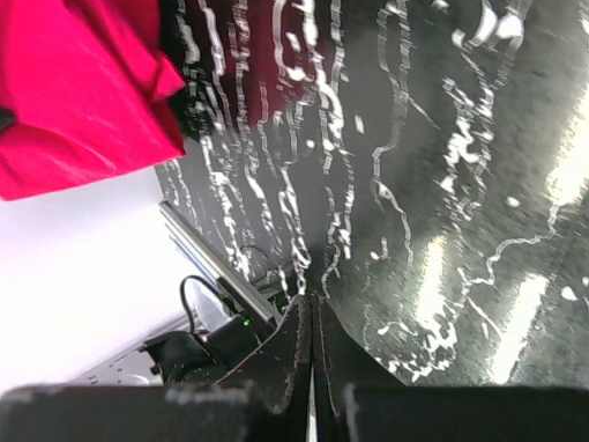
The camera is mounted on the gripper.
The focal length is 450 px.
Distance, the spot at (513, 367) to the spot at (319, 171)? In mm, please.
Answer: 179 millimetres.
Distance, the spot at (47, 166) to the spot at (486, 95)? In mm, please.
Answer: 374 millimetres.
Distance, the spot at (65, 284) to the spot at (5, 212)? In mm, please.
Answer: 166 millimetres.
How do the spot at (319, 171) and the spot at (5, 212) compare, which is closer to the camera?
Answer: The spot at (319, 171).
